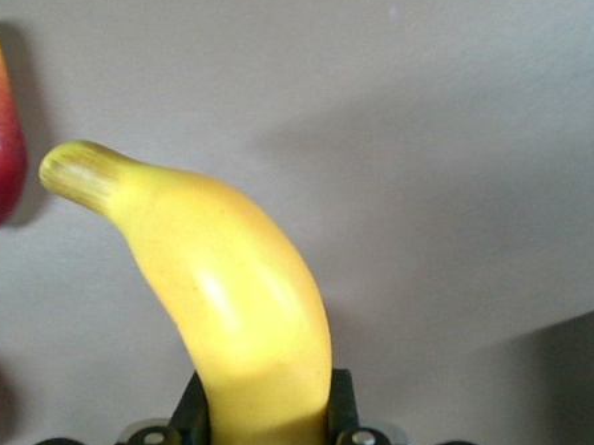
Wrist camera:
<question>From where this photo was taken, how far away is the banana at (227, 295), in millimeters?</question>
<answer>128 mm</answer>
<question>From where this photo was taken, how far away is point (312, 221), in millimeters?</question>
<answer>314 mm</answer>
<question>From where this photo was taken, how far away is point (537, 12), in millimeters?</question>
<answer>294 mm</answer>
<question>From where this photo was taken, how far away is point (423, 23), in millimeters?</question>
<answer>296 mm</answer>
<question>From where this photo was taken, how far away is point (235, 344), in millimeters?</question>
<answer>129 mm</answer>
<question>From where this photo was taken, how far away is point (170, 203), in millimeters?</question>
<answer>135 mm</answer>
